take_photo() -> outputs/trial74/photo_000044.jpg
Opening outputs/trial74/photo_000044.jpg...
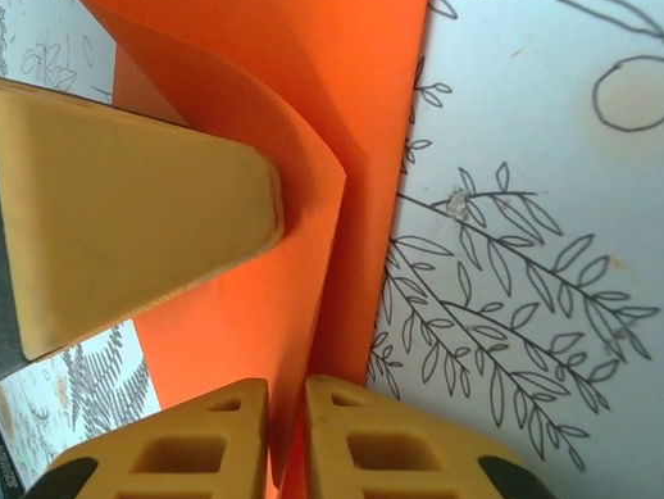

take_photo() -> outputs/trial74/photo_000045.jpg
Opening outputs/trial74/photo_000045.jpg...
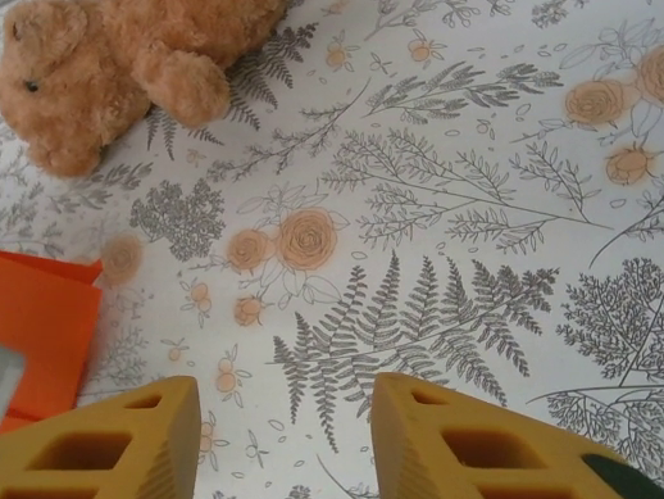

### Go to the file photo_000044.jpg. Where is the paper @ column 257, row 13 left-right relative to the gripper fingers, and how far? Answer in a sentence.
The lateral shift required before the jaws line up with the paper @ column 257, row 13 is 0.5 cm left.

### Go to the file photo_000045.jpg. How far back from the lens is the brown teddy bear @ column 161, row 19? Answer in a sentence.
The camera sees the brown teddy bear @ column 161, row 19 at a depth of 32.6 cm.

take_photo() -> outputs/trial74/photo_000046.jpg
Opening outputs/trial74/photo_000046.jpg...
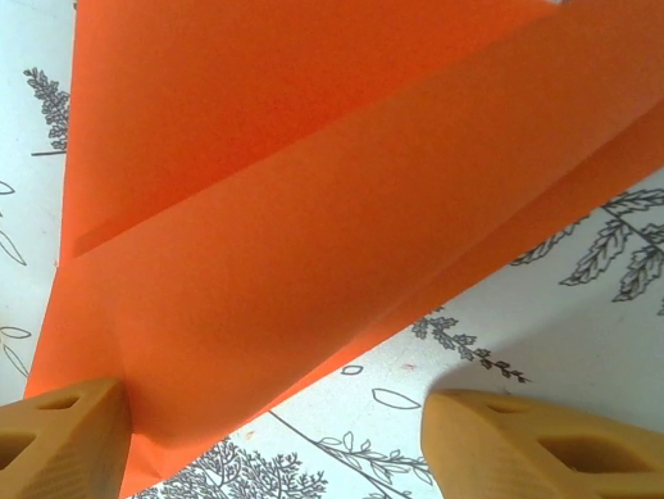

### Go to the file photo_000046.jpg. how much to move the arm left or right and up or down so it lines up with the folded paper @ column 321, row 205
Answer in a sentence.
The end effector points straight at the folded paper @ column 321, row 205 after shifting 0.5 cm right and 4.1 cm up.

